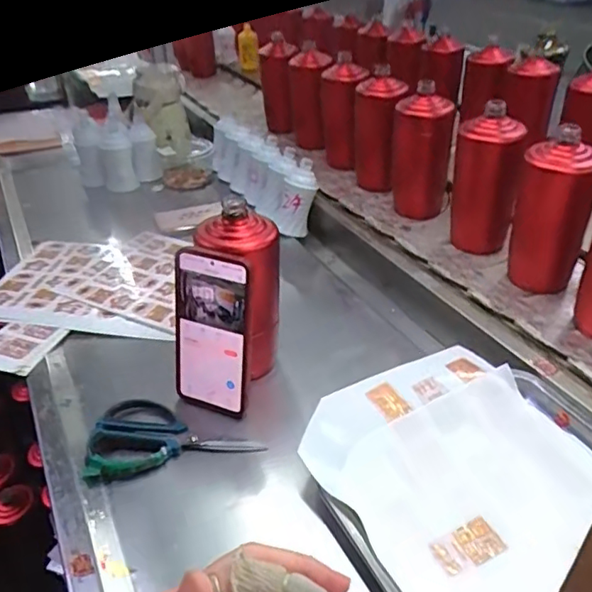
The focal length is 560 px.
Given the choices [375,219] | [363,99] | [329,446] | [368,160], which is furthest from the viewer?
[368,160]

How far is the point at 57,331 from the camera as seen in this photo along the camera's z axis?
67.9cm

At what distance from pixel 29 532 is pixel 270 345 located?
64.8 centimetres

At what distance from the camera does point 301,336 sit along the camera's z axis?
692 mm

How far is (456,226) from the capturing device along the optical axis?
830 mm

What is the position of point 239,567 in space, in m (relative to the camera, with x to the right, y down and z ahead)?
(-0.027, 0.128, 0.264)

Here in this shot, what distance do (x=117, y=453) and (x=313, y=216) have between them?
533 millimetres

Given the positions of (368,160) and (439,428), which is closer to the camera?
(439,428)

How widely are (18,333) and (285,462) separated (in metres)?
0.358

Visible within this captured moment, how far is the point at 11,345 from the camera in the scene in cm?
64.1

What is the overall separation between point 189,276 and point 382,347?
273 millimetres

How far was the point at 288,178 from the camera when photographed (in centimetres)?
92.4

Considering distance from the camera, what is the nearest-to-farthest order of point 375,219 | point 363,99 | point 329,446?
1. point 329,446
2. point 375,219
3. point 363,99

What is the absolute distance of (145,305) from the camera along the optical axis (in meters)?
0.728

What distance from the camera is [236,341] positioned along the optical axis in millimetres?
534

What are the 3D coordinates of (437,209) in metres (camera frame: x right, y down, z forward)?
(0.232, -0.141, 0.916)

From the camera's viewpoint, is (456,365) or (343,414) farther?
(456,365)

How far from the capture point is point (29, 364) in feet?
2.062

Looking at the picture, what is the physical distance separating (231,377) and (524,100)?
2.576 ft

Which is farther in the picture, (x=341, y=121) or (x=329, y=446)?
(x=341, y=121)

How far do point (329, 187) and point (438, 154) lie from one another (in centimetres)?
18.9

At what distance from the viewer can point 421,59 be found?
1191 mm

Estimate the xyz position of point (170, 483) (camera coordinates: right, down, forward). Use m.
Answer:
(-0.115, 0.171, 0.510)
